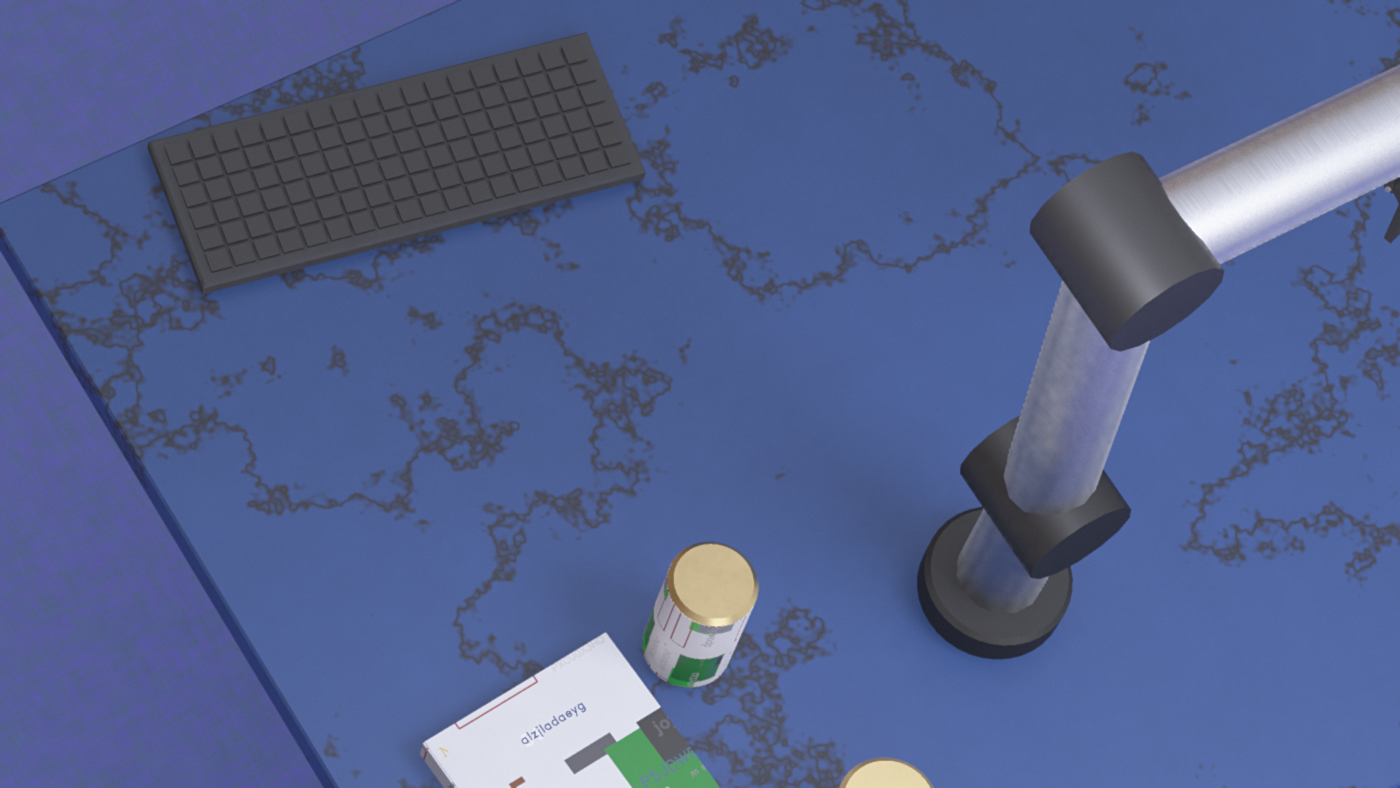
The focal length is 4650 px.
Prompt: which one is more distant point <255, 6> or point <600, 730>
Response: Point <255, 6>.

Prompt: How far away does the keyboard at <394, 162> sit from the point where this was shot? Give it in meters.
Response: 3.5 meters.

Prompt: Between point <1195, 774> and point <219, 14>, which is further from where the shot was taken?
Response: Point <219, 14>.

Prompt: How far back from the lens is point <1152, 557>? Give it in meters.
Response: 3.5 meters.

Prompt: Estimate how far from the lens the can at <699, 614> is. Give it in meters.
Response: 3.3 meters.

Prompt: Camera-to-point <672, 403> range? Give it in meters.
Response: 3.5 meters.

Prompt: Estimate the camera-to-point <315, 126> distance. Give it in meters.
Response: 3.5 meters.

